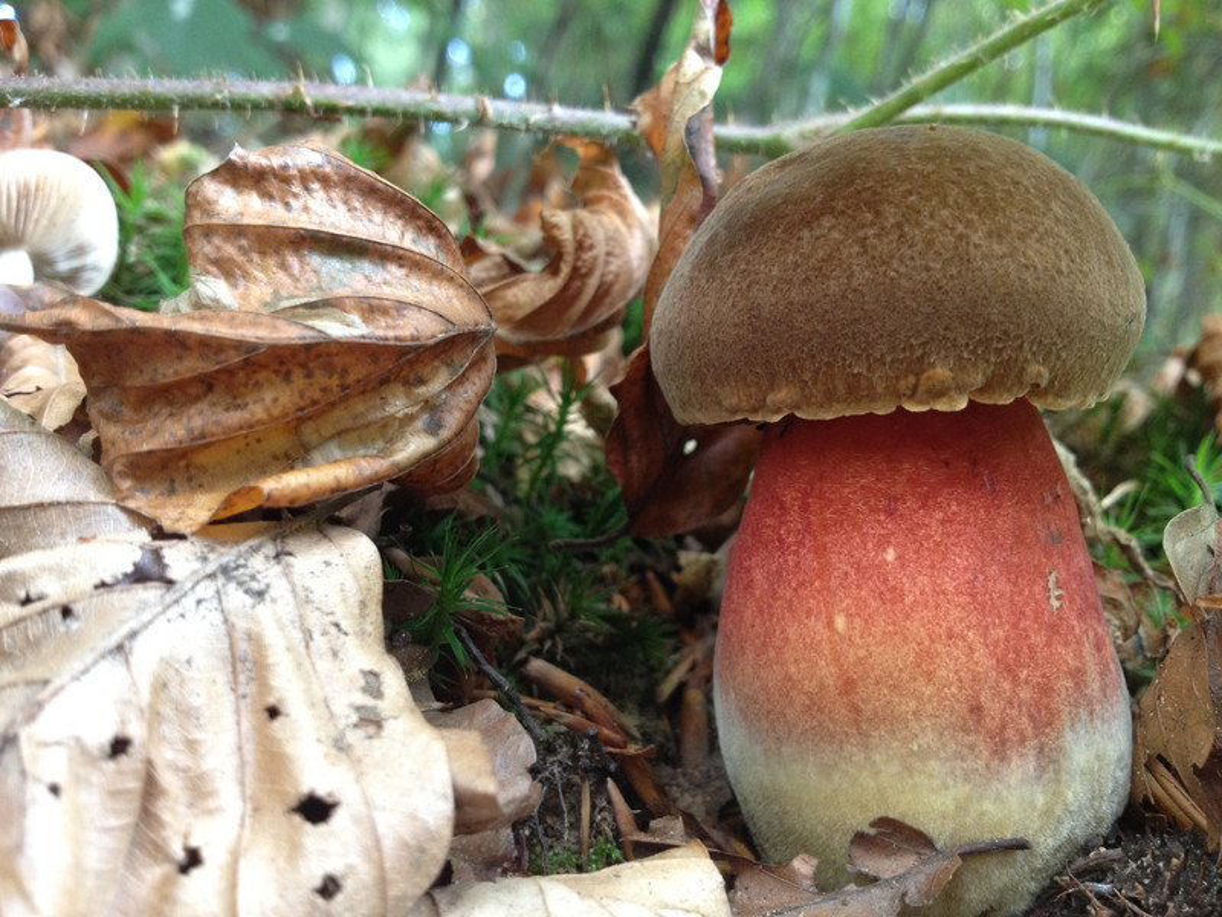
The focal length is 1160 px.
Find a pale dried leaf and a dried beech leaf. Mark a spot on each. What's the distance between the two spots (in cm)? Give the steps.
Pale dried leaf: at (488, 766), depth ≈ 12.5 cm
Dried beech leaf: at (321, 234), depth ≈ 15.3 cm
Offset in the image plane ≈ 6.8 cm
Depth offset = 15.3 - 12.5 = 2.8 cm
Total distance = √(offset in the image plane² + depth offset²) = √(6.8² + 2.8²) = 7.4 cm
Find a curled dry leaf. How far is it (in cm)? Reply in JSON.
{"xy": [573, 268], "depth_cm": 21.1}
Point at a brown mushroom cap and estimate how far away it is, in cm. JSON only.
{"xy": [898, 286], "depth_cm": 14.1}
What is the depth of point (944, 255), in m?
0.141
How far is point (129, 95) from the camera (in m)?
0.194
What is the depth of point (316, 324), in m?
0.145
